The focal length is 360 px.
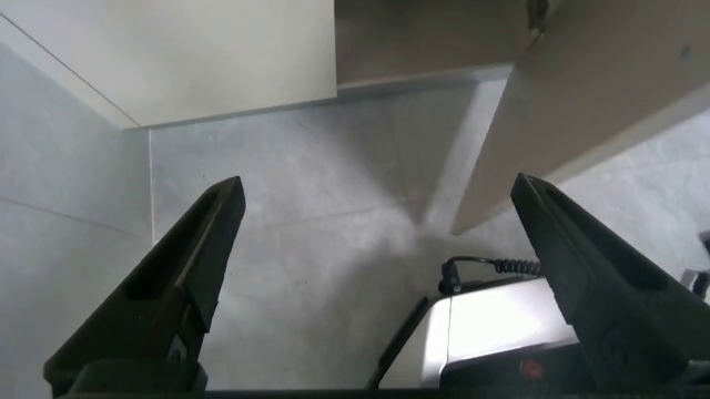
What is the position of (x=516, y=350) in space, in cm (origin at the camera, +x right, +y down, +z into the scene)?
(23.5, 20.7, 51.2)

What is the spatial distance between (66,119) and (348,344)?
25.17 inches

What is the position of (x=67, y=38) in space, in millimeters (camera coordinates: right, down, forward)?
(-380, -225, 471)

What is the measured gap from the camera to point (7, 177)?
0.45 metres

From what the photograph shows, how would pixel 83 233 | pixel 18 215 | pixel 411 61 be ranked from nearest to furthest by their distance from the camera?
1. pixel 18 215
2. pixel 83 233
3. pixel 411 61

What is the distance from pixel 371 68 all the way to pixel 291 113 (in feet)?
0.77

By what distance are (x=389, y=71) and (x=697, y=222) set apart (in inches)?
31.31

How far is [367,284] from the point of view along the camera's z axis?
0.77 metres

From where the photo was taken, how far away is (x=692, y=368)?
61 mm

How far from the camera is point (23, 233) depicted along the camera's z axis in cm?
46.0

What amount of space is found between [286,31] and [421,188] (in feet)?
1.44

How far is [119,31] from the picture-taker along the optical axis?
47.8 centimetres

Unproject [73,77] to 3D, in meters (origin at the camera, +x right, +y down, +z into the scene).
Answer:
(-0.424, -0.198, 0.538)

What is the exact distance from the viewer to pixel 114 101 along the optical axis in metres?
0.61

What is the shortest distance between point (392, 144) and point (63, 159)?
618 mm

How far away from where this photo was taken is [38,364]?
1.491 feet

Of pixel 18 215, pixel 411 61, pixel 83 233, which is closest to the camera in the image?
pixel 18 215

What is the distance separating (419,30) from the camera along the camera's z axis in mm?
756

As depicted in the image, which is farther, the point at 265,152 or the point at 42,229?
the point at 265,152

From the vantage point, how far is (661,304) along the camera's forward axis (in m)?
0.07

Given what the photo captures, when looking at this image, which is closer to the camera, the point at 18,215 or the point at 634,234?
the point at 18,215

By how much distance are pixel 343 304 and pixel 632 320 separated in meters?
0.71
